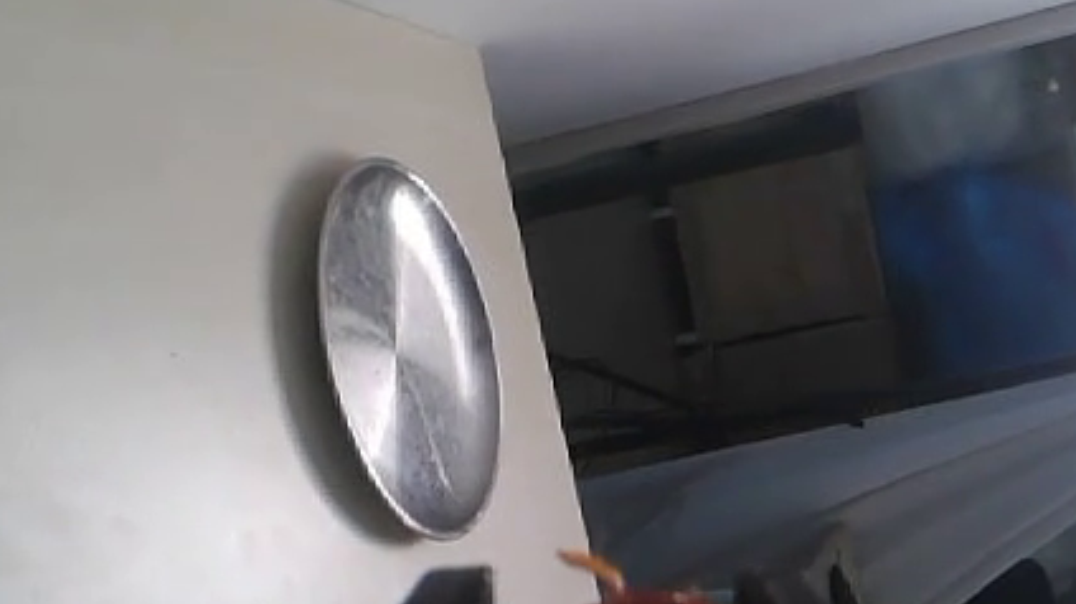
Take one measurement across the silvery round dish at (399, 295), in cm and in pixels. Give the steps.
True size ~ 20.3 cm
Edge pixels: (376, 161), (444, 536)
Size in pixels = sqrt((444 - 376)**2 + (536 - 161)**2) = 381 px
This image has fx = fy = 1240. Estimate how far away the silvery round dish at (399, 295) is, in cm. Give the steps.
Distance = focal length * true size / size in pixels = 1240 * 20.3 / 381 = 66.1 cm
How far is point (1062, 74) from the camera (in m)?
3.490
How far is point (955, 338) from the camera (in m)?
3.484
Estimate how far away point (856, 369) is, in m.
3.548
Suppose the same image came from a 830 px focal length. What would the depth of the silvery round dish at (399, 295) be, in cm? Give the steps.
Distance = focal length * true size / size in pixels = 830 * 20.3 / 381 = 44.2 cm
